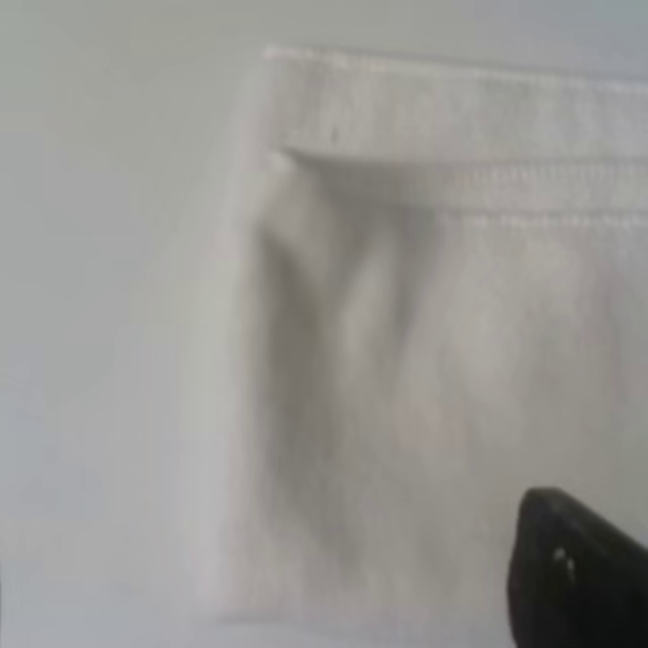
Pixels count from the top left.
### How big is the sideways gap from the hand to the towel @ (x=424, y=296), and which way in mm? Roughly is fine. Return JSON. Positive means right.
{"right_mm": 68}

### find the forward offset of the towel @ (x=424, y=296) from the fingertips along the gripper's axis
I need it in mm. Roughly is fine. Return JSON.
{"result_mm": 166}

